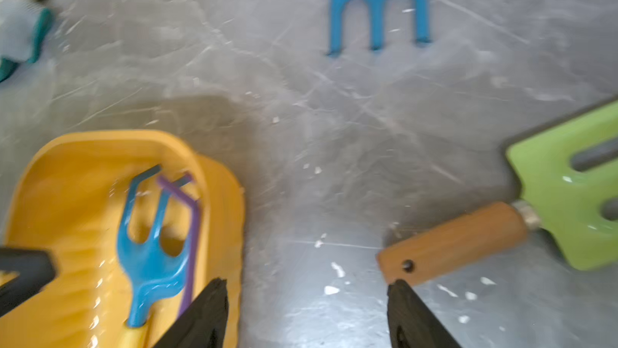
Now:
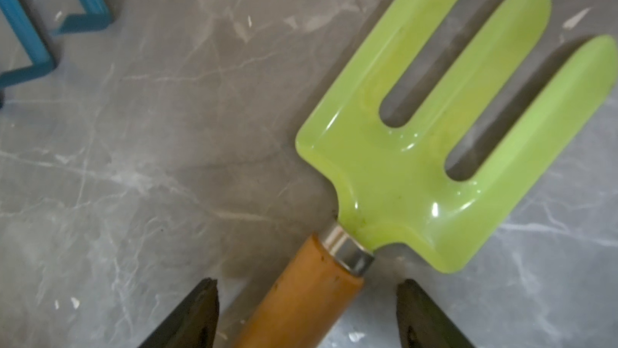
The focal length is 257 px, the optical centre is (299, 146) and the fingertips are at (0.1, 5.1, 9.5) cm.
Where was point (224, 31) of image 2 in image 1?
[486, 77]
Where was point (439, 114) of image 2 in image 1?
[604, 178]
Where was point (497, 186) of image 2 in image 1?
out of view
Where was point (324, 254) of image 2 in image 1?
[513, 209]
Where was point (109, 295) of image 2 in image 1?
[339, 176]
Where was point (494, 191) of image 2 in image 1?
out of view
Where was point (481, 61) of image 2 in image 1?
out of view
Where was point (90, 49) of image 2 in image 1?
[404, 52]
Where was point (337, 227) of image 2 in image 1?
[523, 201]
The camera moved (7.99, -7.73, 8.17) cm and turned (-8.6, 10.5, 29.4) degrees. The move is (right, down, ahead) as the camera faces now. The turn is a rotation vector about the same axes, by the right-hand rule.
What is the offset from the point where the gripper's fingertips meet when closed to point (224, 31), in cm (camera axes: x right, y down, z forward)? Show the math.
In image 1: (486, 77)
Lens distortion: small
With the camera's turn undone = (486, 77) rotated by (8.6, -10.5, -29.4) degrees = (371, -28)
Shift in x = 371 - 224 = 147 px
Pixels from centre = 371 - 299 = 72 px
Depth = (focal length · move right - pixels from centre · move ahead) / shift = (257 · 7.99 - 72 · 8.17) / 147 = (2053.43 - 588.24) / 147 = 1465.19 / 147 = 10.0 cm
Right of the camera ≈ -2.9 cm
Down from the camera ≈ -4.2 cm
From the fingertips = (right, down, depth) - fingertips = (-2.9, -4.2, 10.0) - (0.1, 5.1, 9.5) = (-3.0, -9.3, 0.5) cm
If I closed now, would that point be between the fingertips? no
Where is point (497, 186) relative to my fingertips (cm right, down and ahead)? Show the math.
In image 1: out of view, so can't triangulate
Depth by eye ≈ 8.7 cm
Right of the camera ≈ 6.6 cm
Down from the camera ≈ 1.2 cm
From the fingertips = (right, down, depth) - fingertips = (6.6, 1.2, 8.7) - (0.1, 5.1, 9.5) = (6.5, -3.9, -0.8) cm
If I closed now, would that point be between the fingertips? no
